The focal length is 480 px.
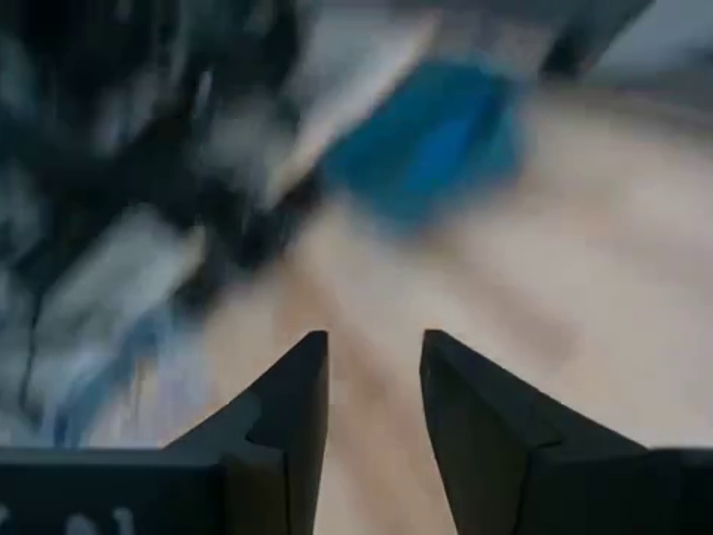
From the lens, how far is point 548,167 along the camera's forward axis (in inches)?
17.51

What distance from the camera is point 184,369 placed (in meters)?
0.556

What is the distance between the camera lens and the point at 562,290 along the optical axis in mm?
374

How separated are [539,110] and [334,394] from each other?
340 millimetres

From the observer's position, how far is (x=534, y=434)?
2.47 inches

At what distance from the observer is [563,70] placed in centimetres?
50.1

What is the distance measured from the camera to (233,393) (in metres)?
0.498

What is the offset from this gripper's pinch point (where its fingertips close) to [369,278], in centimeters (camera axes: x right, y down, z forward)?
(0.7, -0.9, 37.6)

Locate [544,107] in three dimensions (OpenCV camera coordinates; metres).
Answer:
(0.185, -0.158, 0.488)

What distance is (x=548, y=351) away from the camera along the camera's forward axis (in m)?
0.353

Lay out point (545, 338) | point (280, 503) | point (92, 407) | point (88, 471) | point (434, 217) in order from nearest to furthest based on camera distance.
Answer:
1. point (88, 471)
2. point (280, 503)
3. point (545, 338)
4. point (434, 217)
5. point (92, 407)

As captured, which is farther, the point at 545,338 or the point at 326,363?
the point at 545,338

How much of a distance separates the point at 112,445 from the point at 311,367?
55.6 centimetres

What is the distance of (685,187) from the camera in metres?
0.368

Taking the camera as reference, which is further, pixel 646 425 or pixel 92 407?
pixel 92 407

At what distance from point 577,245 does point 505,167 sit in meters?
0.119

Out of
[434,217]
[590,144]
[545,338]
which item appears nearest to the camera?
[545,338]

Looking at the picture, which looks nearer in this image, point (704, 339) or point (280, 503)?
point (280, 503)

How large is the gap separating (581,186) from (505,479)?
400 millimetres

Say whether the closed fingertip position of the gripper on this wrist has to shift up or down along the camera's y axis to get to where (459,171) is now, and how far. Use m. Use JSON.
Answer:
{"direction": "up", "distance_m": 0.113}

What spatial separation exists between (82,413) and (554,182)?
1.910 feet

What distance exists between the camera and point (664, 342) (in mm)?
319

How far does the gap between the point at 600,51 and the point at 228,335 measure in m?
0.491

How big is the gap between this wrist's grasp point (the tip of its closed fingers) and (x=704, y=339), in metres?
0.291

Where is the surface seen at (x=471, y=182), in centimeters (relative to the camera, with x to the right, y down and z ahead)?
(11.2, -8.4, 48.3)

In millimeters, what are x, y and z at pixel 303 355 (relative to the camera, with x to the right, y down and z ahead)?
(-10, 16, 89)

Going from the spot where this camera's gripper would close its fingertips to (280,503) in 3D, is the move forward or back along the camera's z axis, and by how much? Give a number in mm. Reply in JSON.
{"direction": "back", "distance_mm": 55}
